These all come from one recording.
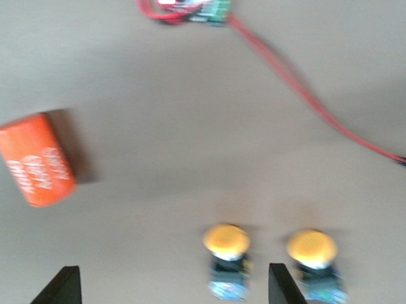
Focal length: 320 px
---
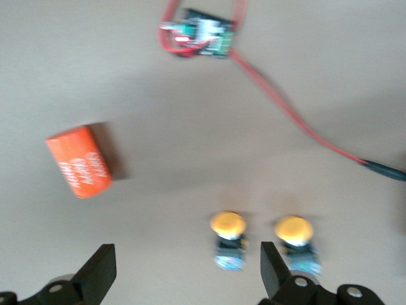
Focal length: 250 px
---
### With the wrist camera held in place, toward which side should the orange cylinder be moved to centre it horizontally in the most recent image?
Right

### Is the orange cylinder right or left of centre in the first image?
Left

